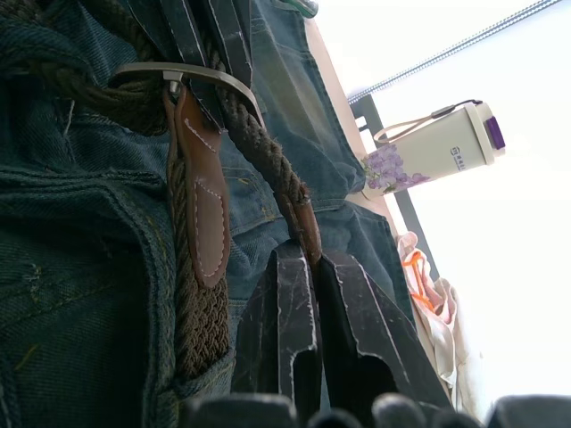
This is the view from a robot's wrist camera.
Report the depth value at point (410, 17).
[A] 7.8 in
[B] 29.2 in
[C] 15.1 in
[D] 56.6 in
B

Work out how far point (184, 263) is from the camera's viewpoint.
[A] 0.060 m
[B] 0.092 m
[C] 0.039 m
B

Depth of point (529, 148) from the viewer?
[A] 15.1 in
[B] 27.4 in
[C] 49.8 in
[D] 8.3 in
B

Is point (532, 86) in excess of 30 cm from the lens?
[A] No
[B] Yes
B

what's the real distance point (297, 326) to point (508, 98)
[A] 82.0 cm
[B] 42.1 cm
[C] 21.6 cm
A

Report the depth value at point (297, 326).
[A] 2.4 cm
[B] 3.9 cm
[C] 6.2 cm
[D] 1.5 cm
C

